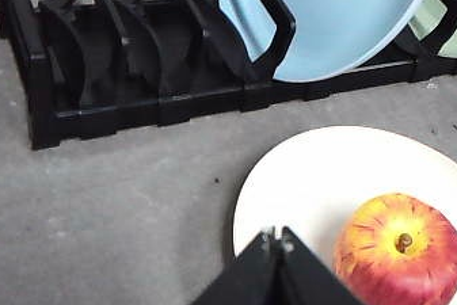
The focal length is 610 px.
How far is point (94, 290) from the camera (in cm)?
33.8
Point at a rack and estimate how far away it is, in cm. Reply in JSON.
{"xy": [110, 64], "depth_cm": 39.5}
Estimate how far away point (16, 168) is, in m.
0.376
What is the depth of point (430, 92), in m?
0.537
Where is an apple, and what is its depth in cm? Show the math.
Position in the image: (399, 251)
Opposite edges: (351, 218), (452, 296)
Size in the image = √((452 - 351)² + (296 - 218)²) = 128 px
True size ≈ 6.6 cm
Distance from the camera = focal length · true size / size in the image = 610 · 6.6 / 128 = 31.5 cm
